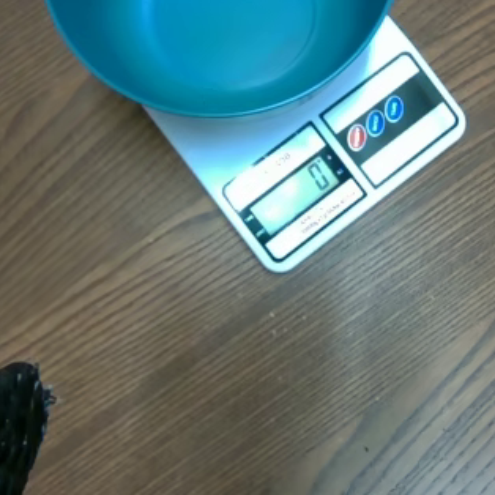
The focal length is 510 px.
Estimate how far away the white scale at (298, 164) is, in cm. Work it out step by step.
Actual size ~ 15.1 cm
Edges: (211, 194), (411, 43)
Size in the image = sqrt((411 - 211)**2 + (194 - 43)**2) = 251 px
Distance from the camera = focal length * actual size / size in the image = 510 * 15.1 / 251 = 30.7 cm
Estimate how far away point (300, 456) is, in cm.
30.1
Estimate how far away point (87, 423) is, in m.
0.304
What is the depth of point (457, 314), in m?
0.311
